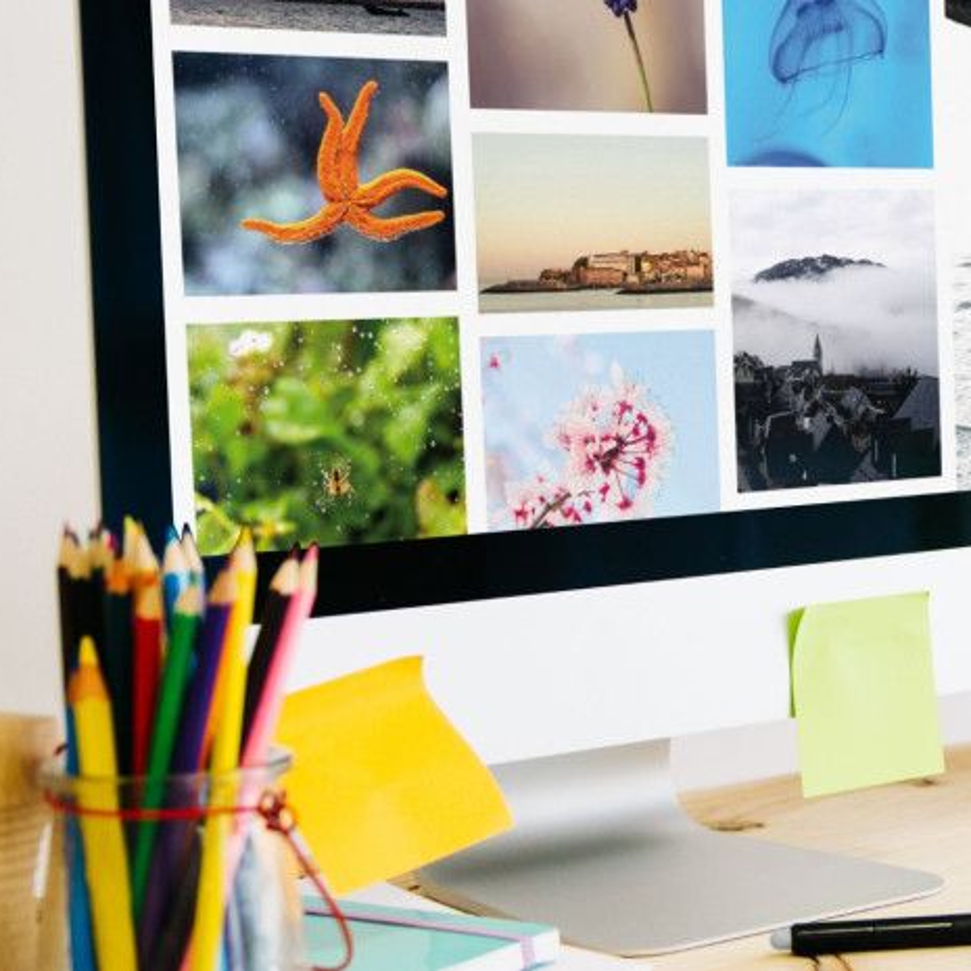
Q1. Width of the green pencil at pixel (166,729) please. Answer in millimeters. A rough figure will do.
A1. 7

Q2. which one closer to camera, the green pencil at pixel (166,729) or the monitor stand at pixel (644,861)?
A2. green pencil

